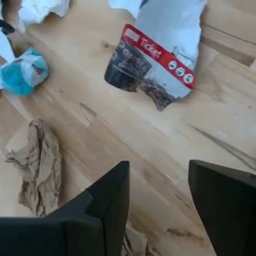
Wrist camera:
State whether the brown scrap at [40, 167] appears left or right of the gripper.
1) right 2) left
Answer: 2)
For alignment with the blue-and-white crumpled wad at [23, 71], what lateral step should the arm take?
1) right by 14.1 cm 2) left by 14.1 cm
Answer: 2)
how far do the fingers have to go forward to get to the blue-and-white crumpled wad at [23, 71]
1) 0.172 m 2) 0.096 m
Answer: 1)
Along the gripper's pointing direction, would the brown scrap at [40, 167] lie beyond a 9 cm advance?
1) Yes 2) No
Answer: 1)
